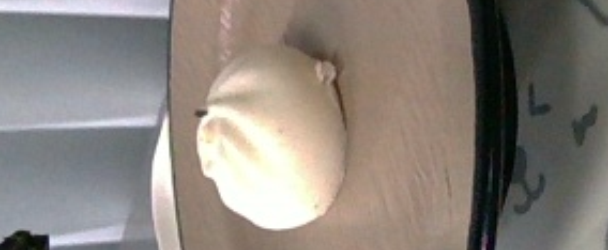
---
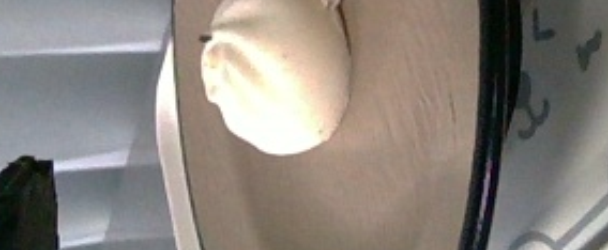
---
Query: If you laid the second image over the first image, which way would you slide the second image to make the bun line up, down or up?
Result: Down.
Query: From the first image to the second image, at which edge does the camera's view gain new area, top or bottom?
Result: Bottom.
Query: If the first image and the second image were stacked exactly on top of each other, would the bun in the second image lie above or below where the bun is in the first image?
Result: Above.
